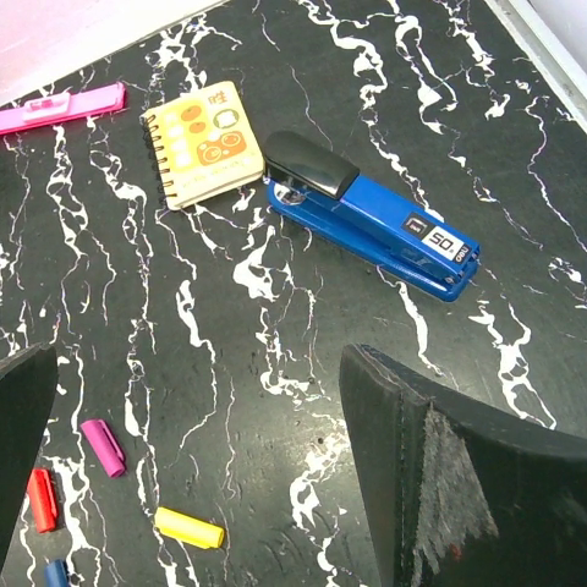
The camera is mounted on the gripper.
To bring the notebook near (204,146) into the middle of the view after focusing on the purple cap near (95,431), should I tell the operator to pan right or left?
right
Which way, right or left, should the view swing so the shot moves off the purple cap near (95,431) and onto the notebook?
right
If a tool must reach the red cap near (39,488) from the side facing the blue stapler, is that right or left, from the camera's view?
right
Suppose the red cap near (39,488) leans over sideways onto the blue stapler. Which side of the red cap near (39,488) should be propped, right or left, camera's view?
right
